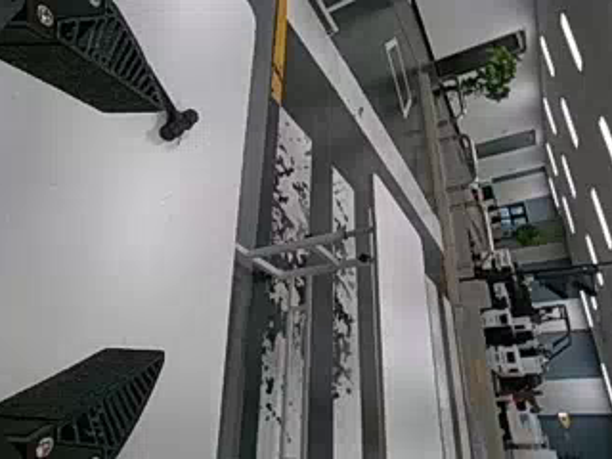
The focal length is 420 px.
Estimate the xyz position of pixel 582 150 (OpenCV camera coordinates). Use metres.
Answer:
(5.104, -1.469, 7.484)

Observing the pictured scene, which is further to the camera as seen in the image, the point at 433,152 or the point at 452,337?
the point at 433,152

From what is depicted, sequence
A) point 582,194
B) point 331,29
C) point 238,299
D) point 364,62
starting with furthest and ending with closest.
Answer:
point 582,194
point 364,62
point 331,29
point 238,299

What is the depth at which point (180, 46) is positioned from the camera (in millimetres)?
633

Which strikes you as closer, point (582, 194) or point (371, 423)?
point (371, 423)

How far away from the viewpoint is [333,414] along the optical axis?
233.9cm

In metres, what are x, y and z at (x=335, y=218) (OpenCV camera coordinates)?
(0.211, -0.075, 2.941)

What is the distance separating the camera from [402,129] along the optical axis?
5.617 meters

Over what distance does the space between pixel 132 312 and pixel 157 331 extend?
0.135 feet

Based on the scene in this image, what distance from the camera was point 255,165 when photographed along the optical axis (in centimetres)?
215.2

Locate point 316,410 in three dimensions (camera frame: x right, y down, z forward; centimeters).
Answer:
(5.6, 95.4, 219.0)

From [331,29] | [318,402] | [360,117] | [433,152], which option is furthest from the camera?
[433,152]

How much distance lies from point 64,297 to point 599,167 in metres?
8.138

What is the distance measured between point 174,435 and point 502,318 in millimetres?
8845

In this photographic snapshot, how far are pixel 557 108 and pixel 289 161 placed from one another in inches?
321.64

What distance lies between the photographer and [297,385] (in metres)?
2.094

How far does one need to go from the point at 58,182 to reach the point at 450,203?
23.205 feet

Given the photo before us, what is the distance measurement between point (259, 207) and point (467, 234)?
6207 mm

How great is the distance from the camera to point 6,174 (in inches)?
14.90

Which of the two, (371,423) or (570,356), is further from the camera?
(570,356)

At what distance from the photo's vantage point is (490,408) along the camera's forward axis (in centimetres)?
626.6

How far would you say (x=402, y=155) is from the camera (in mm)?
5272

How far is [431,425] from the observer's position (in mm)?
1406
